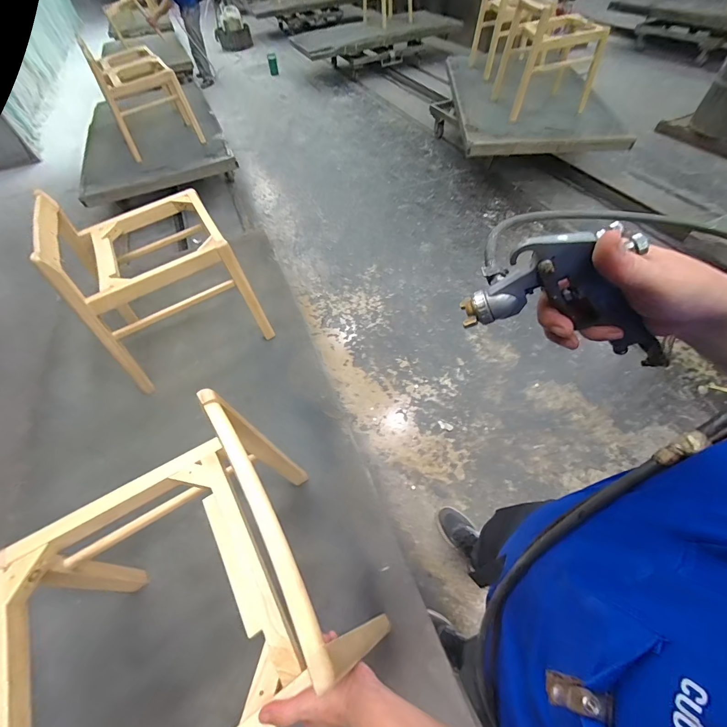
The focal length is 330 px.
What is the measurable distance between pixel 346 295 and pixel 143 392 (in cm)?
130.9

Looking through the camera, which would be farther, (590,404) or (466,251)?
(466,251)

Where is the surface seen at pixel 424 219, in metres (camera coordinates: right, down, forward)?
(0.482, -1.141, 2.656)

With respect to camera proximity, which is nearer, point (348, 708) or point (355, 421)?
point (348, 708)

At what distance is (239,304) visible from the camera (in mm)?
1492

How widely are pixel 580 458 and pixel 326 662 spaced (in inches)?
56.86

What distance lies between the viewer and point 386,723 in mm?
379

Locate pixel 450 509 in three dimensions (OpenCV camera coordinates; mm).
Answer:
(346, 578, 1325)

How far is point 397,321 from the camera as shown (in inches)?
79.33

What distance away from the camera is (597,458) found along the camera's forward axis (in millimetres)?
1414

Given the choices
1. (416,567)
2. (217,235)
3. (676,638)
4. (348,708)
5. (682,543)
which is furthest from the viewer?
(416,567)

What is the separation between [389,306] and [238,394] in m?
1.140

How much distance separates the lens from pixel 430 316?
79.34 inches

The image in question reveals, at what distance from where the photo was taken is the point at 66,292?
0.914 m

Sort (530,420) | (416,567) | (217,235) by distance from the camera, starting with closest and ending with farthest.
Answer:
(217,235) < (416,567) < (530,420)

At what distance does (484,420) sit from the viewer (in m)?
1.590

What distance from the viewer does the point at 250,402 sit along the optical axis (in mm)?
1313

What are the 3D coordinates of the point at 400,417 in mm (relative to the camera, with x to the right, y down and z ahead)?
(181, 263, 1623)

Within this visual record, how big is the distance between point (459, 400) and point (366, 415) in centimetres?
46.9

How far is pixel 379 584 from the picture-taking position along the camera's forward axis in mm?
859

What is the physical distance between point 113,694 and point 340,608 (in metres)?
0.552

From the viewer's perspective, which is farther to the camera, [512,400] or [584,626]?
[512,400]

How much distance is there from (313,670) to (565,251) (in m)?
0.449
